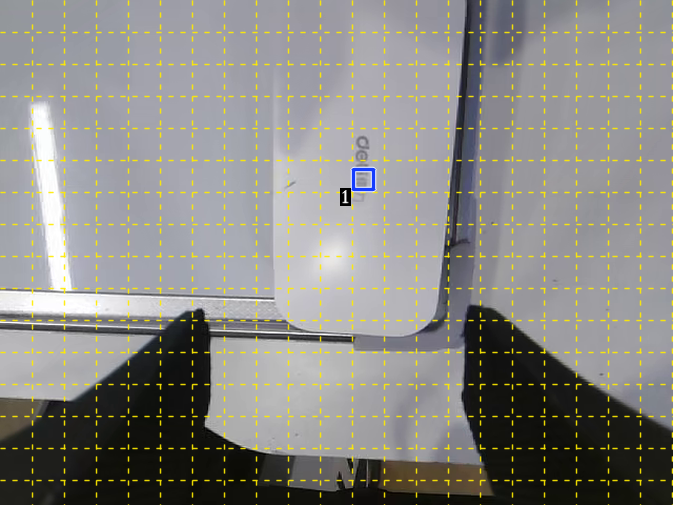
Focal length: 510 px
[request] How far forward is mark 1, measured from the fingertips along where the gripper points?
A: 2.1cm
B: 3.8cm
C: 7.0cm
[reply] C
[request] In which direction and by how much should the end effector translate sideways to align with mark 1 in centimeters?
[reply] right by 1.2cm
